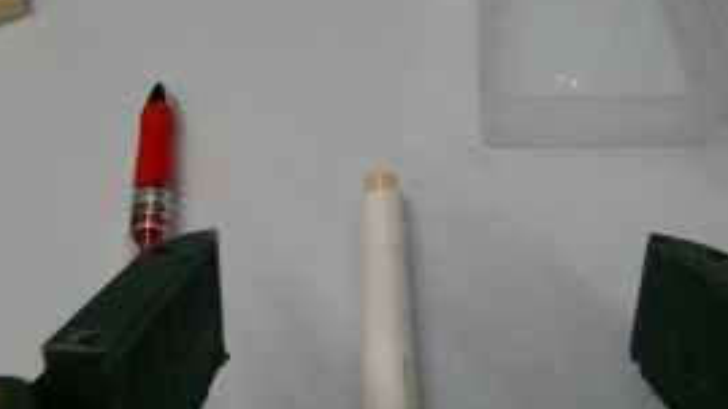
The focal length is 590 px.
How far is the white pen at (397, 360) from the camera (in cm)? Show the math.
Real size ~ 1.2 cm
Edges: (364, 360), (415, 360)
Size in the image = 415 - 364 = 51 px
Distance = focal length * real size / size in the image = 590 * 1.2 / 51 = 13.9 cm
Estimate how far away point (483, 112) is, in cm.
18.4
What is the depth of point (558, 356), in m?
0.145
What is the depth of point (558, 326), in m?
0.149
